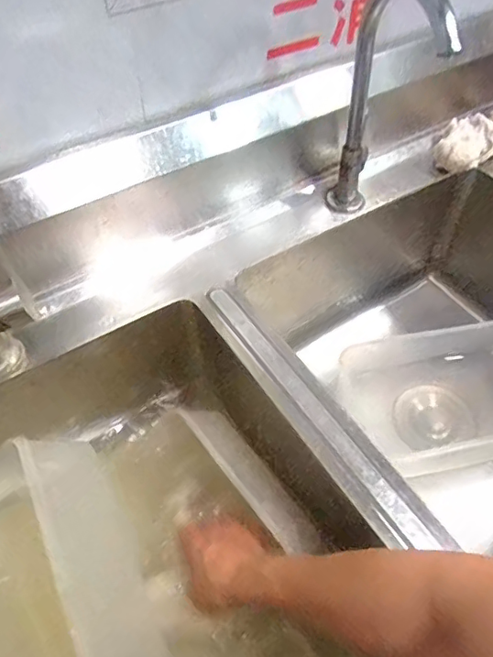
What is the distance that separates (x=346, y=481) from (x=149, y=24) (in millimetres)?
450

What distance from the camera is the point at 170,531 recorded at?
2.027ft

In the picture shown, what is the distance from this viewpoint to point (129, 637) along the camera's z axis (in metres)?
0.538

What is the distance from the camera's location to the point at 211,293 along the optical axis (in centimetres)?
59.4

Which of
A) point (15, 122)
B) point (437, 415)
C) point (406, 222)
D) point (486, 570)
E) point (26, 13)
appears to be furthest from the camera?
point (406, 222)

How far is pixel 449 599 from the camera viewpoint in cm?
30.9

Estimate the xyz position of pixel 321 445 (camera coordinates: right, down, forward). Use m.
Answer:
(0.066, 0.103, 0.478)

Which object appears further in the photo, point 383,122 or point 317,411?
point 383,122

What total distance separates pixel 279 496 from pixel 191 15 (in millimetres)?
497

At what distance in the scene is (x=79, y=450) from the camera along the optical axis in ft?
1.830

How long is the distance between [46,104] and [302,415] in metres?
0.370

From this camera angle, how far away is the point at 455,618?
0.302 metres

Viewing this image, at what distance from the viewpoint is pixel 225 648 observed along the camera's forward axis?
52.9cm

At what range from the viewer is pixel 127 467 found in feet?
2.137

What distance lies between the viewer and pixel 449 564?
32.8cm

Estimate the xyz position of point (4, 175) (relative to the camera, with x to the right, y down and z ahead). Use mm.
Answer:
(-231, -146, 518)

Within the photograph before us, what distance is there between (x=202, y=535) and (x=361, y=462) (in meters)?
0.195

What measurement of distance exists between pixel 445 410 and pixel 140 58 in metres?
0.566

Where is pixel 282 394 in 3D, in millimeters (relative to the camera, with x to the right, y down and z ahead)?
(34, 62, 508)

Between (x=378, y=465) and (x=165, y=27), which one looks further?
(x=165, y=27)

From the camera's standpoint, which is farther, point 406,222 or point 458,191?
point 406,222

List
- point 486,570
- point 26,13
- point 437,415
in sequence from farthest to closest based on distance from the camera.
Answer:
point 437,415 → point 26,13 → point 486,570

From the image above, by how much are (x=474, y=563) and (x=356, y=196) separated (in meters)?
0.472
